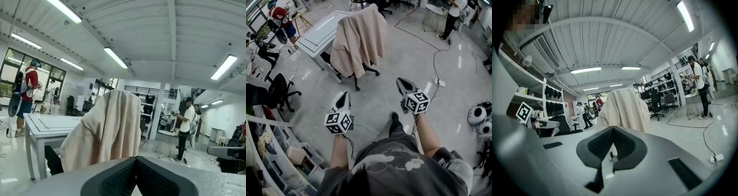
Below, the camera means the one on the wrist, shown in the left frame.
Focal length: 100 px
Q: Tell me whether pixel (x=102, y=111) is closer to the camera than pixel (x=124, y=41).
A. No
B. Yes
A: B. Yes
Q: From the camera, how far is the jacket at (x=106, y=132)?
A. 0.45 m
B. 0.23 m
C. 0.12 m
D. 0.06 m
A: A. 0.45 m
Q: Pixel (x=57, y=128) further away than pixel (x=63, y=107)?
A. No
B. Yes
A: A. No
Q: Give the depth of pixel (x=158, y=96) relative to the camera.
A. 7.56 m
B. 4.22 m
C. 24.28 m
D. 13.55 m
A: B. 4.22 m
Q: How long would a straight line from the jacket at (x=106, y=132) to pixel (x=58, y=36) be?
A. 3.96 m
B. 2.18 m
A: A. 3.96 m
Q: Which is further off, pixel (x=106, y=127) or pixel (x=58, y=36)?
A. pixel (x=58, y=36)
B. pixel (x=106, y=127)
A: A. pixel (x=58, y=36)
